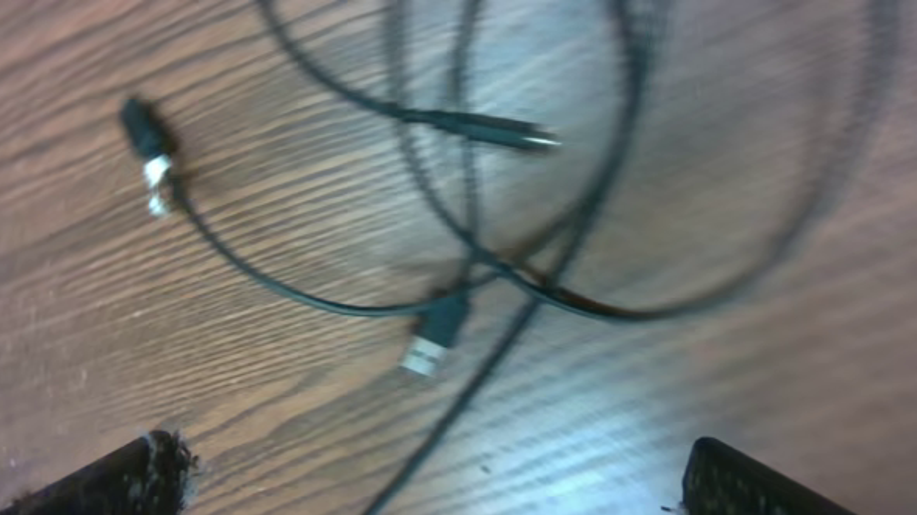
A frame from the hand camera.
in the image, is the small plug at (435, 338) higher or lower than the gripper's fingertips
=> higher
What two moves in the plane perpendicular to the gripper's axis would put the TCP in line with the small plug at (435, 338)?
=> left by 3 millimetres / down by 23 millimetres
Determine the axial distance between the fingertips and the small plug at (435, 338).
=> about 82 millimetres
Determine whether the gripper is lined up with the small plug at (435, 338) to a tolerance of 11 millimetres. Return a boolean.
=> false
